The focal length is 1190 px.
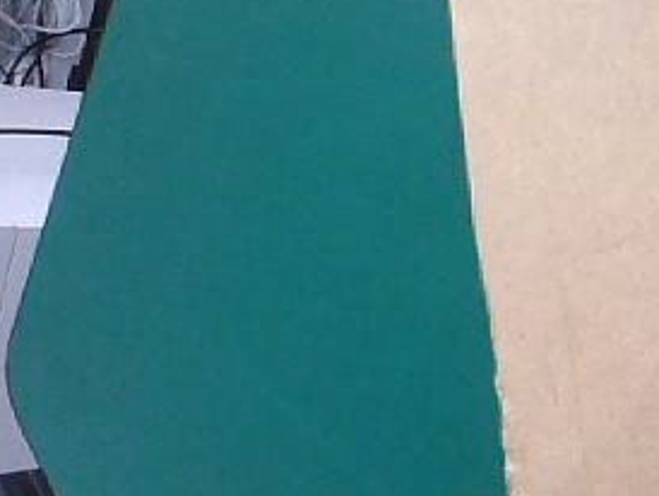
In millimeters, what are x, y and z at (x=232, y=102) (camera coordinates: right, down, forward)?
(-37, -56, 466)

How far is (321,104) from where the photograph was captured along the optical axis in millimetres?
420

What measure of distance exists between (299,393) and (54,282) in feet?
0.680

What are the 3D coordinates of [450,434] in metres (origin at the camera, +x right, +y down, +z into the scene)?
(0.038, 0.058, 0.368)

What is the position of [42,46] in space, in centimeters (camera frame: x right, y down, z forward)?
(-49.5, -34.8, 213.5)

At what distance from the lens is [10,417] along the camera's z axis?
5.500ft

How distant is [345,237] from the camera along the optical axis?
410 millimetres

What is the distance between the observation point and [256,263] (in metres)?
0.455

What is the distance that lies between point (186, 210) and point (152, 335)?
0.202ft

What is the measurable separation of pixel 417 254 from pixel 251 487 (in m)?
0.135

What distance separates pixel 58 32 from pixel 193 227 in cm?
171.7

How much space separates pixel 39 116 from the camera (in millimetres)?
1830

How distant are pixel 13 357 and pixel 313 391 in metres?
0.266

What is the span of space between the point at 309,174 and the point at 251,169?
0.038 m

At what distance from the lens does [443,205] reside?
369 millimetres

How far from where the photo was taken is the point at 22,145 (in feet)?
5.643

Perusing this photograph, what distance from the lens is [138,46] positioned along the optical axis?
525 mm

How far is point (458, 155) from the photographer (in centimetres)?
36.4
